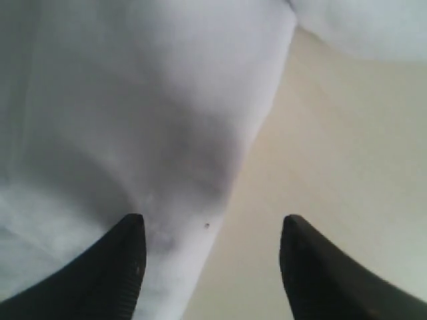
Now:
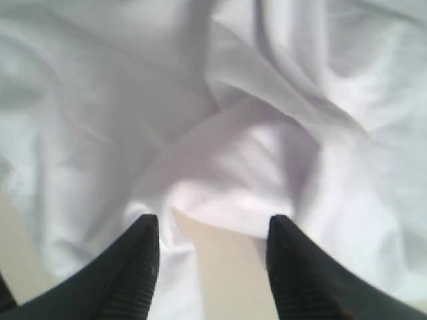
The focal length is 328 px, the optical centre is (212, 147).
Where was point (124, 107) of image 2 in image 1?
out of view
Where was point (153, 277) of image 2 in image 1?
on the gripper
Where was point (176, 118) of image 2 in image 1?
out of view
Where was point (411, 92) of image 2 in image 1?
out of view
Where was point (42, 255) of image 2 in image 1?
out of view
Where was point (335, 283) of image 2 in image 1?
on the gripper
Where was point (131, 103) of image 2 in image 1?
out of view
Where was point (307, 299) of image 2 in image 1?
on the gripper
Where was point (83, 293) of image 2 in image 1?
on the gripper
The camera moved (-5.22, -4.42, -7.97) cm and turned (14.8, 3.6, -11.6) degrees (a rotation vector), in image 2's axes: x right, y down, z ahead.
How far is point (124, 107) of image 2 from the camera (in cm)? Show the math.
Same point in image 1: out of view, so can't triangulate
Depth ≈ 24.6 cm
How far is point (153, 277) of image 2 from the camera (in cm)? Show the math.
Same point in image 1: it moves with the camera, so can't triangulate
Depth ≈ 10.9 cm
